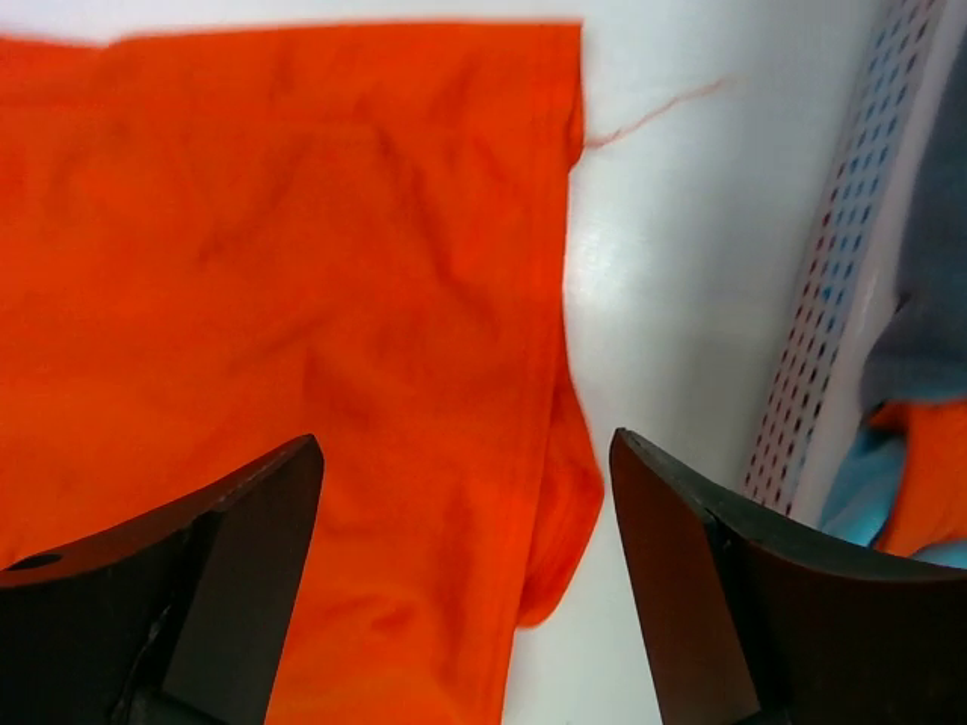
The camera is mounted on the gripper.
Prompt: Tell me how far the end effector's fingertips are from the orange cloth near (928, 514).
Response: 14 centimetres away.

